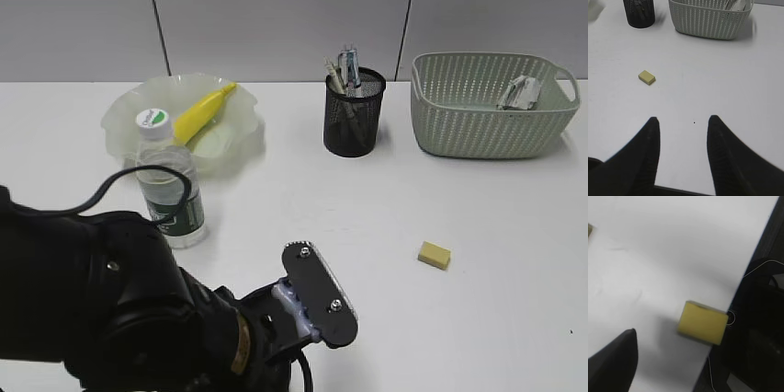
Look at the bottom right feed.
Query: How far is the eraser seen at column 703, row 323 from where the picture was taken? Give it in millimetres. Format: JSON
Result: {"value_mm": 141}
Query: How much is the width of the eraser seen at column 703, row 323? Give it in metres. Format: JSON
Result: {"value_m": 0.031}
